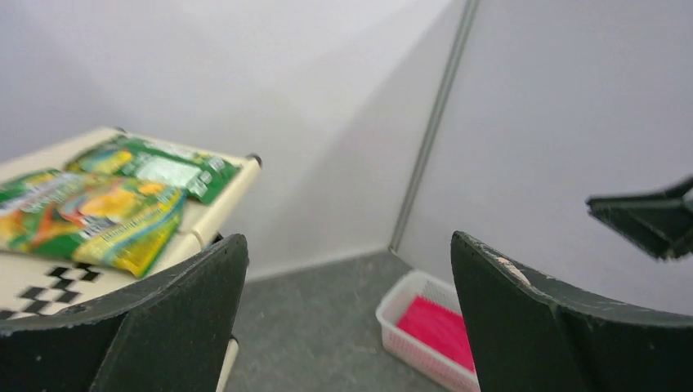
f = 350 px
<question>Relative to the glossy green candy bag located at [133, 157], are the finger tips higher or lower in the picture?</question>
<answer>Lower.</answer>
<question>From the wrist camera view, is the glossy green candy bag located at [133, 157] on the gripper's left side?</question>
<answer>yes</answer>
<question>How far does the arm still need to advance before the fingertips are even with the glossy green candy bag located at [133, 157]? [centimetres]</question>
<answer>22.6 cm.</answer>
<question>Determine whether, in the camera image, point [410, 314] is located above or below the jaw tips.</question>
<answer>Below.</answer>
